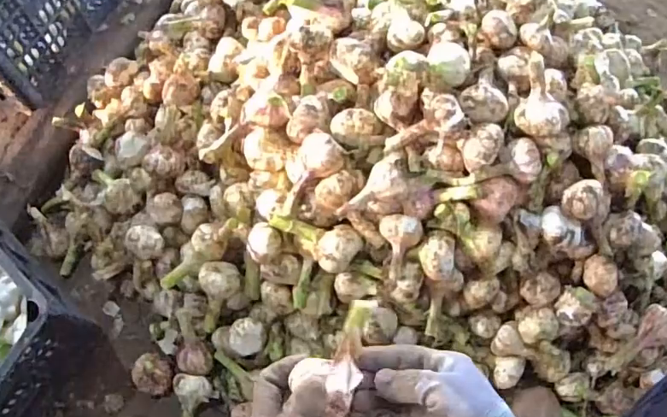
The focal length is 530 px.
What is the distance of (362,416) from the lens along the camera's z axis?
39.7 centimetres

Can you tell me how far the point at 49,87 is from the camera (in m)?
0.788

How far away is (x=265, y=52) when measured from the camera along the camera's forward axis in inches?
26.49

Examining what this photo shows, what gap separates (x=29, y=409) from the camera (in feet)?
1.975

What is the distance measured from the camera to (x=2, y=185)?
2.482 feet

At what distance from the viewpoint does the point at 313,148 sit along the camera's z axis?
22.35 inches
